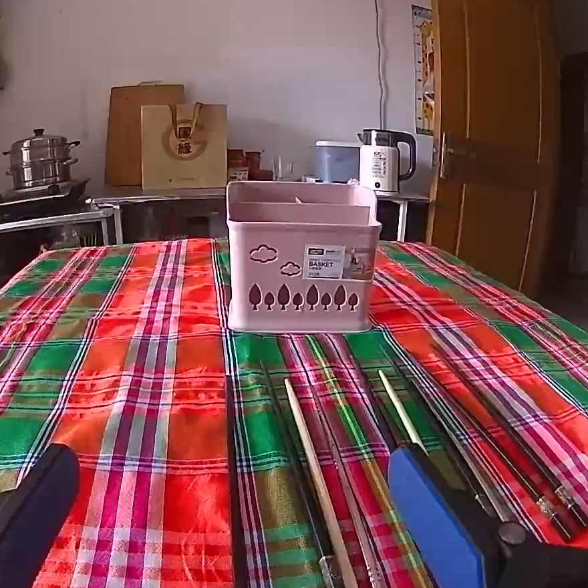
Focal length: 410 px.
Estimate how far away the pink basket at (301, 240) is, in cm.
39.0
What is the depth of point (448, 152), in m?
1.268
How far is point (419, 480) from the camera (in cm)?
8.8
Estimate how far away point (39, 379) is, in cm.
32.2
